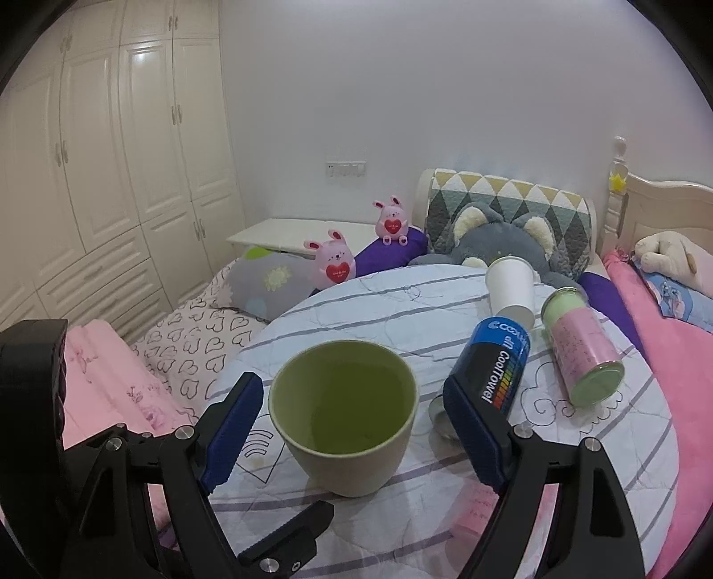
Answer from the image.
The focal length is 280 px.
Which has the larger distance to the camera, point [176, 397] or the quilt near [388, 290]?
point [176, 397]
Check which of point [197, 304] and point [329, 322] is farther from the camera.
point [197, 304]
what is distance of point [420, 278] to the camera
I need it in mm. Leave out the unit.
420
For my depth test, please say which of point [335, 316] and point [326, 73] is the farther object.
point [326, 73]
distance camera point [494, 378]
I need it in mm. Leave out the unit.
180
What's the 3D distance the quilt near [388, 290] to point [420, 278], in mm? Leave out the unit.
61
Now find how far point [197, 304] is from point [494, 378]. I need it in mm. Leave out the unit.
1377
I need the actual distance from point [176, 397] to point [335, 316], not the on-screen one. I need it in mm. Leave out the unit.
758
